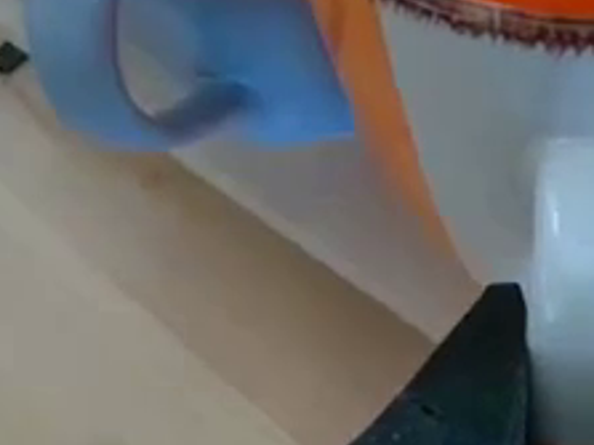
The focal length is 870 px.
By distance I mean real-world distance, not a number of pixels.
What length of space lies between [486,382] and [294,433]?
15.2 centimetres

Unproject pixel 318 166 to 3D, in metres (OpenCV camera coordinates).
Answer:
(0.006, -0.013, 0.205)

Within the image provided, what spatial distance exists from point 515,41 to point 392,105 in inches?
0.93

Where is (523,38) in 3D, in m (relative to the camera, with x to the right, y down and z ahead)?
(0.021, -0.018, 0.080)

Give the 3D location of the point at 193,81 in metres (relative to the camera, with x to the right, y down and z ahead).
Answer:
(-0.019, -0.027, 0.175)

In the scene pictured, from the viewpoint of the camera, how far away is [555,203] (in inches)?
3.41

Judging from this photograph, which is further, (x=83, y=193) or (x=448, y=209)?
(x=83, y=193)

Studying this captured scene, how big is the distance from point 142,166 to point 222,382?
2.99 inches

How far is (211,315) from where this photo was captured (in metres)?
0.245

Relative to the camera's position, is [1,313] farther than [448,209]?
Yes

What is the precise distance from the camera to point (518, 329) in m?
0.089

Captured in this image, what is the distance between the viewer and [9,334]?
10.16 inches

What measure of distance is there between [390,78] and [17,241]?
0.650 ft

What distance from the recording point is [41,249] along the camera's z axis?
10.62 inches

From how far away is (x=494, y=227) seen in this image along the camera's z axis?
0.108m

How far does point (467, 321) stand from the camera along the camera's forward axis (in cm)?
9.3

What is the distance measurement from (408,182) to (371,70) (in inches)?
0.83

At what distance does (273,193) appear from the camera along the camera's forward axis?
21.0cm

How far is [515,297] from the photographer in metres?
0.099
